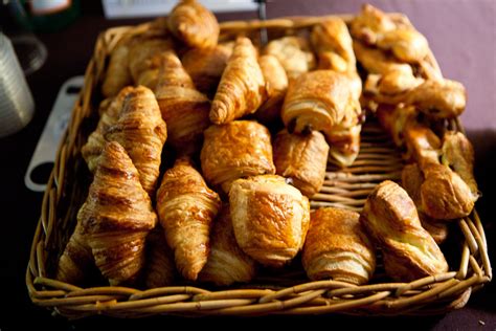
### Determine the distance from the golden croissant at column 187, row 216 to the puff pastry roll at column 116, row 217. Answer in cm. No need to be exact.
6

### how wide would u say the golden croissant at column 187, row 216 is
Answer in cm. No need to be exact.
5

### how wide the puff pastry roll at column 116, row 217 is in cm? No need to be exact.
6

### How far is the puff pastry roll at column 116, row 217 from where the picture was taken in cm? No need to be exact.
58

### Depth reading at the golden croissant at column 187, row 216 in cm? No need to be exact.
60

